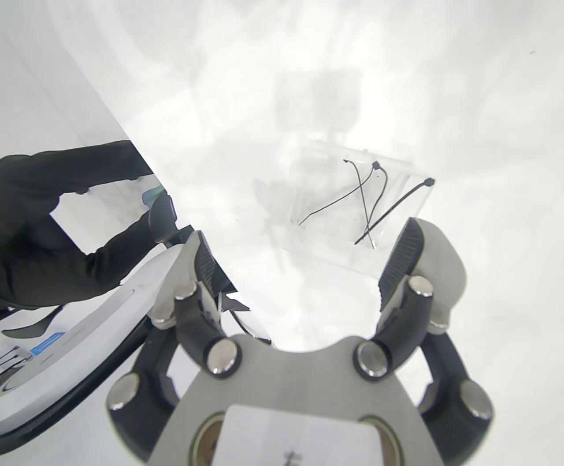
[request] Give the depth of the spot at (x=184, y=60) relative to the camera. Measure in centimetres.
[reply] 16.7 centimetres.
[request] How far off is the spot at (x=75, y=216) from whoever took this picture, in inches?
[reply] 50.8 inches.
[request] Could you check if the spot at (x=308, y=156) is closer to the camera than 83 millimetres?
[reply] No.
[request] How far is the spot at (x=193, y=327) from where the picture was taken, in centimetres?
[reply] 6.8 centimetres.
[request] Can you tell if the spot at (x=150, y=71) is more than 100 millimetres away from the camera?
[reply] Yes.
